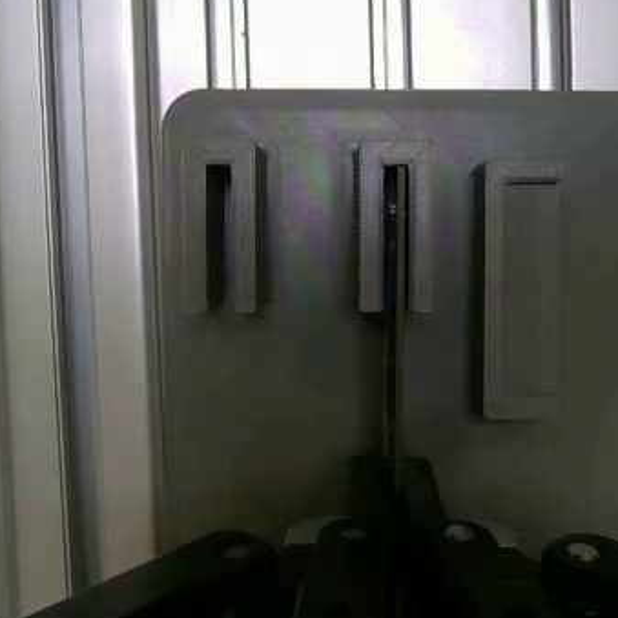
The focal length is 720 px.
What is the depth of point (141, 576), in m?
0.093
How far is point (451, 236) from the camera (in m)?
0.168
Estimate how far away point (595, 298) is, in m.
0.170
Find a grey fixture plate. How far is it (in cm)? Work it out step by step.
Position in the image: (549, 416)
Opposite edges: (539, 542), (542, 93)
Size in pixels = √((542 - 539)² + (542 - 93)²) = 449 px
Real size ≈ 10.7 cm
Distance from the camera = focal length × real size / size in pixels = 720 × 10.7 / 449 = 17.2 cm
